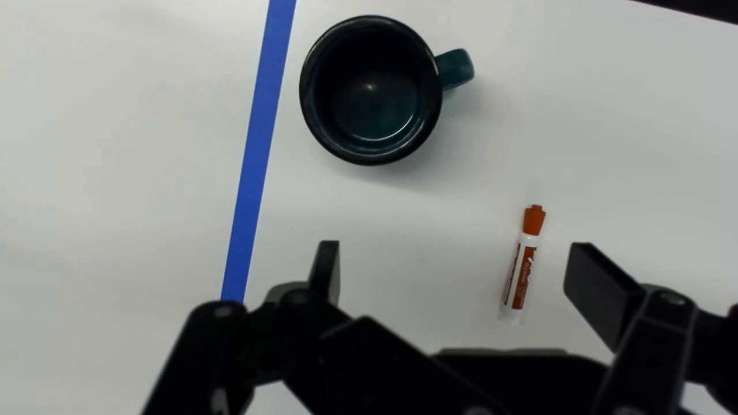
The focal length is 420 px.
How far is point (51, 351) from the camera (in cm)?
46.1
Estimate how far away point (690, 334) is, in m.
0.094
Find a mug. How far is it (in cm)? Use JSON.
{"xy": [371, 94], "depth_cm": 38.3}
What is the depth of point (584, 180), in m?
0.402
